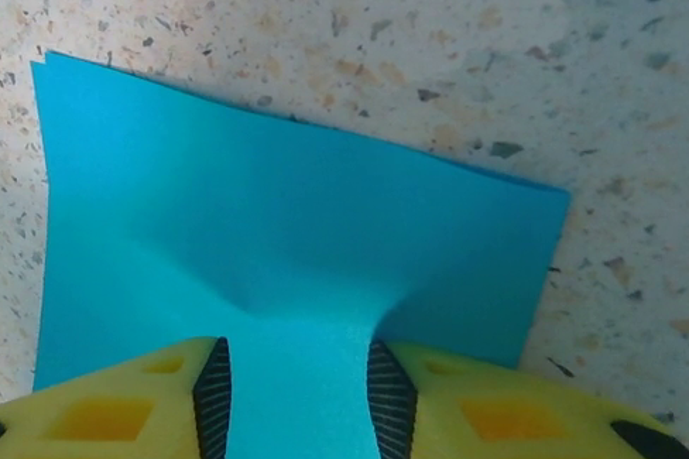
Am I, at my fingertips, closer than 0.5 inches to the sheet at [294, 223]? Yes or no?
no
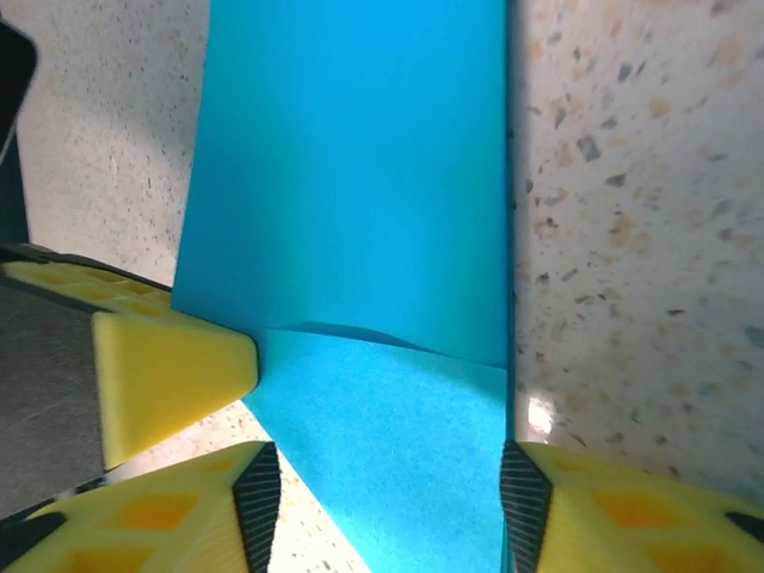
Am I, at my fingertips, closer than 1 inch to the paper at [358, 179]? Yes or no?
no
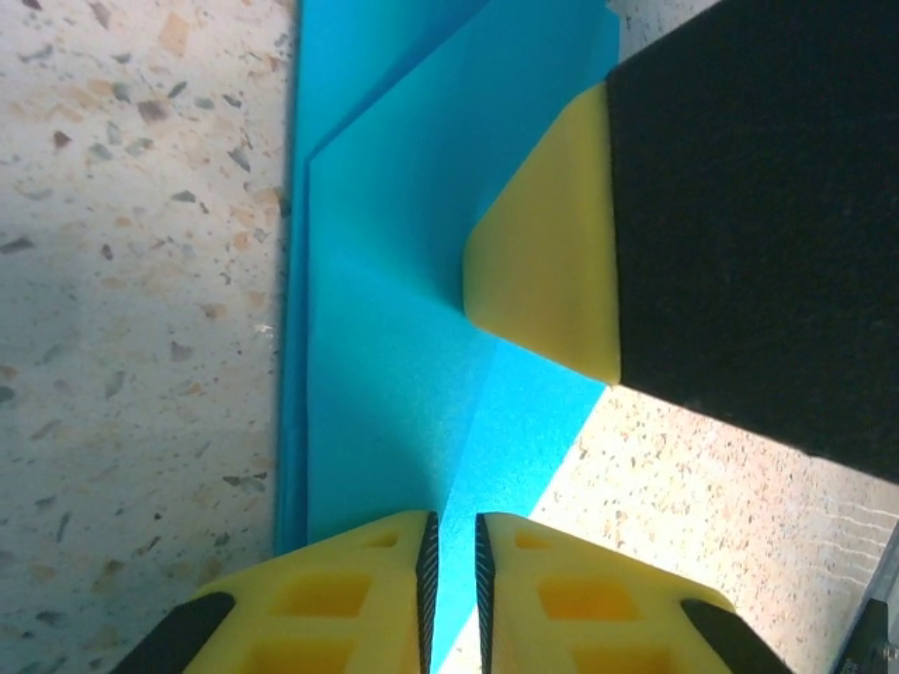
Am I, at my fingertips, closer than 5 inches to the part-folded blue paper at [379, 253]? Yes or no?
yes
